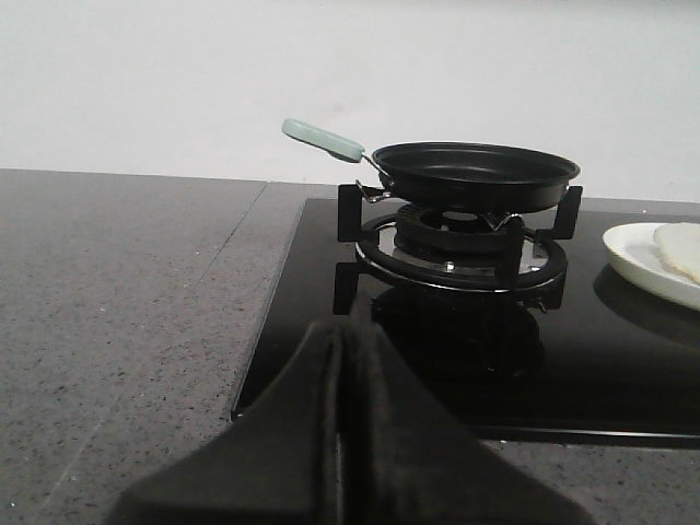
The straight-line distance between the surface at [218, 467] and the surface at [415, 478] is 23 millimeters.
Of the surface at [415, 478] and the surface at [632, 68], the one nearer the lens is the surface at [415, 478].
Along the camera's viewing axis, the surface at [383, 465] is 68 millimeters out.
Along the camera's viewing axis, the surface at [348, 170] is 735 millimeters out.
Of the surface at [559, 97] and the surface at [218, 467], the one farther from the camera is the surface at [559, 97].
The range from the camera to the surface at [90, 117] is 711 millimeters.
